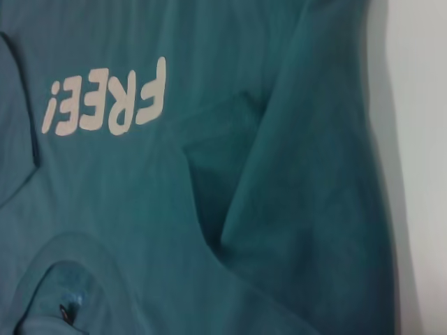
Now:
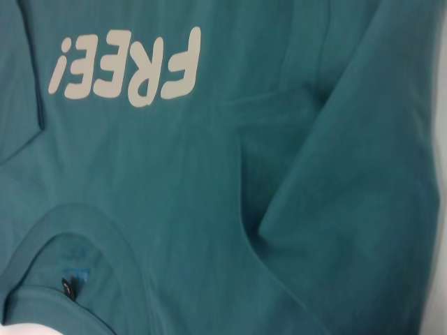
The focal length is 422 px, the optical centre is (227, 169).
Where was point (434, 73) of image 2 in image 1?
[361, 70]
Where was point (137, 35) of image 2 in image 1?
[114, 71]
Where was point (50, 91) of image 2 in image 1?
[43, 131]
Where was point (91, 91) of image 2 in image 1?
[78, 126]
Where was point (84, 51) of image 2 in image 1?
[71, 91]
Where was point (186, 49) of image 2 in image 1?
[154, 78]
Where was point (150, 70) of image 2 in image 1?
[126, 100]
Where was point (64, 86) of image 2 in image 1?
[55, 125]
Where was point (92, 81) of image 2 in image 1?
[78, 117]
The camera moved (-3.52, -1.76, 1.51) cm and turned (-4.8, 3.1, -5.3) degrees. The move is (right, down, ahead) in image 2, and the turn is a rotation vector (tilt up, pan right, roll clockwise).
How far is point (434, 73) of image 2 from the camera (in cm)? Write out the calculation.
Same point in image 1: (361, 70)
Lens distortion: small
Corrected for the turn = (361, 70) rotated by (4.8, -3.1, 5.3) degrees = (349, 46)
Shift in x = 349 − 434 = -85 px
Pixels from centre = 349 − 227 = 122 px
Depth = (focal length × move right − pixels from centre × move ahead) / shift = (422 × (-3.52) − 122 × 1.51) / (-85) = (-1485.44 − 184.22) / (-85) = -1669.66 / (-85) = 19.6 cm
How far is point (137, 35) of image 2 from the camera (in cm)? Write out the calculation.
Same point in image 1: (114, 71)
Lens distortion: small
Corrected for the turn = (114, 71) rotated by (4.8, -3.1, 5.3) degrees = (98, 19)
Shift in x = 98 − 137 = -39 px
Pixels from centre = 98 − 227 = -129 px
Depth = (focal length × move right − pixels from centre × move ahead) / shift = (422 × (-3.52) − (-129) × 1.51) / (-39) = (-1485.44 − (-194.79)) / (-39) = -1290.65 / (-39) = 33.1 cm
